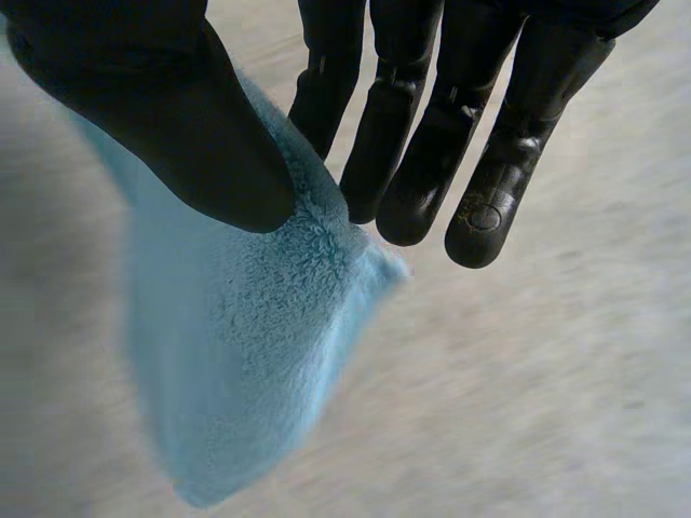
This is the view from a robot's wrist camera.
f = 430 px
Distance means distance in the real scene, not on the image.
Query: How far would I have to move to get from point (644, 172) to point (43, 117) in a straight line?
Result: It comes to 34.9 inches.
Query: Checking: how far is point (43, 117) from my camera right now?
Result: Point (43, 117) sits about 21.4 inches away.
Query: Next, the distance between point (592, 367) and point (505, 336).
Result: It comes to 5.7 inches.
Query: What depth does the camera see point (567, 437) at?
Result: Approximately 23.7 inches.
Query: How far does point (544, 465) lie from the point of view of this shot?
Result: It's about 23.3 inches away.
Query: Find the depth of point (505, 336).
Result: The depth is 23.9 inches.
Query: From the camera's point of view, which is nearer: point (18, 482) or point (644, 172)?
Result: The nearer one is point (18, 482).
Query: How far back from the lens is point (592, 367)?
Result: That's 24.5 inches.
